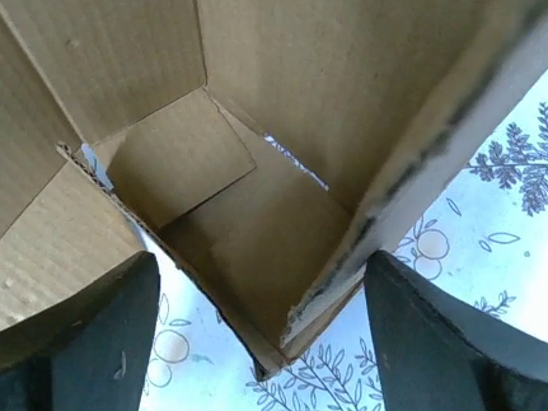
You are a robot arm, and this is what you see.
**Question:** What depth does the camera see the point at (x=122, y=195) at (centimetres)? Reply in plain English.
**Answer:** The distance from the camera to the point at (x=122, y=195) is 19 centimetres.

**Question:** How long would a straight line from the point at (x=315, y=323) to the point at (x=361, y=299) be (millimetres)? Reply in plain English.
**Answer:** The 3D distance between the point at (x=315, y=323) and the point at (x=361, y=299) comes to 17 millimetres.

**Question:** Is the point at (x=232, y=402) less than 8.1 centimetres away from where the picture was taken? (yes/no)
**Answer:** no

